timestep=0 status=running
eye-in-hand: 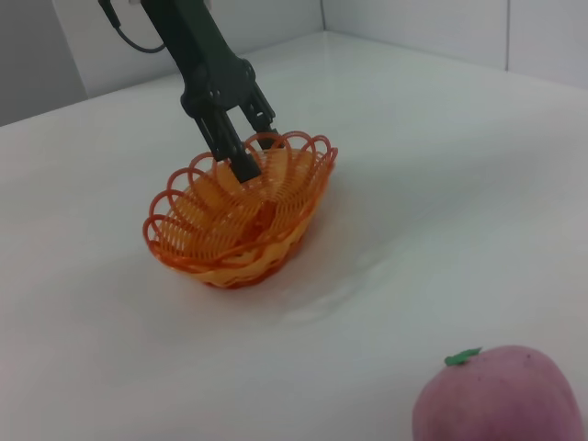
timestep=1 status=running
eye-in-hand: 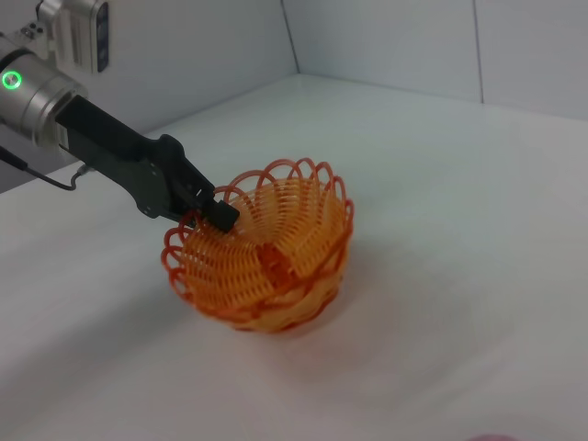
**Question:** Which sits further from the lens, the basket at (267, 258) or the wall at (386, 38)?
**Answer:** The wall is farther.

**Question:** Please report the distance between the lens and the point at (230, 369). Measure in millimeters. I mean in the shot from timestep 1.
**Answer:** It's 337mm away.

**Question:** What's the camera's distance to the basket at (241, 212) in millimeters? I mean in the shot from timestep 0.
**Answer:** Looks like 413mm.

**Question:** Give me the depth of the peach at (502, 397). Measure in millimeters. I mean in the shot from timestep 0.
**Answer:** Roughly 195mm from the viewpoint.

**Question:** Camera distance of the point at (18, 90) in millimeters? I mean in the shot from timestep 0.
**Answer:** I'd say 840mm.

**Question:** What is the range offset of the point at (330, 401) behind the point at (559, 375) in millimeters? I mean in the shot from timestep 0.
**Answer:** I'd say 59mm.

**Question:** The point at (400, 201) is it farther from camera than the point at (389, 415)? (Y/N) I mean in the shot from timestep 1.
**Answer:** Y.

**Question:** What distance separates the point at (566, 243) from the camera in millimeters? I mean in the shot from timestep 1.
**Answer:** The point at (566, 243) sits about 361mm away.

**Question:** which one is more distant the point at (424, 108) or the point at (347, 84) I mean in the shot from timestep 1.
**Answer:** The point at (347, 84), by depth.

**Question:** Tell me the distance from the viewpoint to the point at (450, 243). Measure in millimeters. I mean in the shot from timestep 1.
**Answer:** 393mm or so.

